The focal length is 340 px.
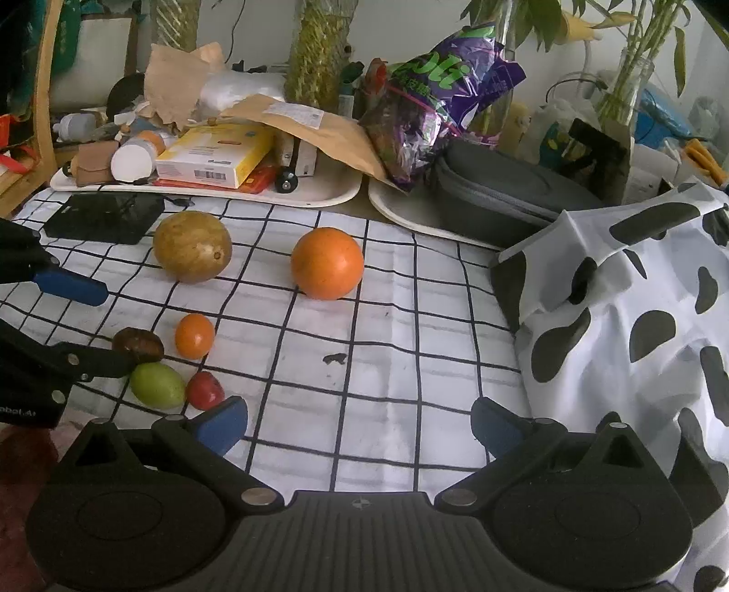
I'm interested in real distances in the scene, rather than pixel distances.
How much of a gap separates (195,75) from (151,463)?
18.34 inches

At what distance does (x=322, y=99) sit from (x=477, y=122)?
0.205 metres

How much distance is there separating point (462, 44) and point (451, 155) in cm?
12.8

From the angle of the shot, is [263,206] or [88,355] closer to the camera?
[88,355]

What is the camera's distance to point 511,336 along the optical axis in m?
0.259

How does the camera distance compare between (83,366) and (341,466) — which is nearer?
(83,366)

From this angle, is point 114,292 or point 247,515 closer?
point 247,515

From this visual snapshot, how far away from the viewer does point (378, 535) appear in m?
0.046

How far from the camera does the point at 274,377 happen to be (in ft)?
0.672

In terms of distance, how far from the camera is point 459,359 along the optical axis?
9.28 inches

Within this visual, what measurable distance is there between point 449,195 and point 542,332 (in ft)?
0.482

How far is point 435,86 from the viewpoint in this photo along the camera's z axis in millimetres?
284

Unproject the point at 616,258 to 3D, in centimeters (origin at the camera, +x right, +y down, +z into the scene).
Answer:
(19.5, -4.4, 20.4)

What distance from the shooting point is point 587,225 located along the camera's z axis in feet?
0.752

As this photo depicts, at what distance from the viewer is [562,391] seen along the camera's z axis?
7.75 inches

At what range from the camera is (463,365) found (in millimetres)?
233

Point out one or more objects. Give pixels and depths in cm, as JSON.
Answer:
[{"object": "dark brown fruit", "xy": [138, 345], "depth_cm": 17.3}, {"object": "purple bag", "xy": [438, 87], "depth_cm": 28.4}, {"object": "grey case", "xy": [510, 191], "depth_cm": 26.8}, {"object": "cow-spotted cloth", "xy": [638, 296], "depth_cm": 19.1}, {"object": "green fruit", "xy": [157, 385], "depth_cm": 16.3}, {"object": "small red fruit", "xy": [204, 390], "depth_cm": 17.5}]

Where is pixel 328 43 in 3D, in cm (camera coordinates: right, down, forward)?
(-4.0, -33.7, 31.9)
